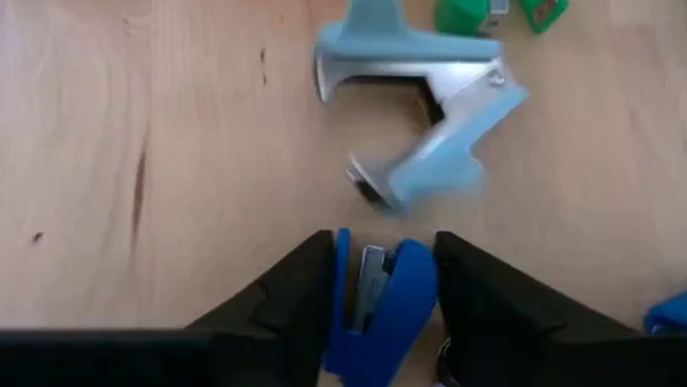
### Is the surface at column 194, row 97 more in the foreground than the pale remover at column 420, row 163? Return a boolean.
false

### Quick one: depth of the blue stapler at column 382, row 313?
9.1 centimeters

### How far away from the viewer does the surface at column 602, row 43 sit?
11.2 centimeters

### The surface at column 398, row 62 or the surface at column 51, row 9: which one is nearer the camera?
the surface at column 398, row 62

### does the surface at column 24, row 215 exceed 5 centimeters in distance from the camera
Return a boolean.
true

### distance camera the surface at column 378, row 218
10.8 centimeters

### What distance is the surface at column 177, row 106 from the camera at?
11.3 centimeters

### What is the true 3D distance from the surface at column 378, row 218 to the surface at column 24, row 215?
9.7 centimeters

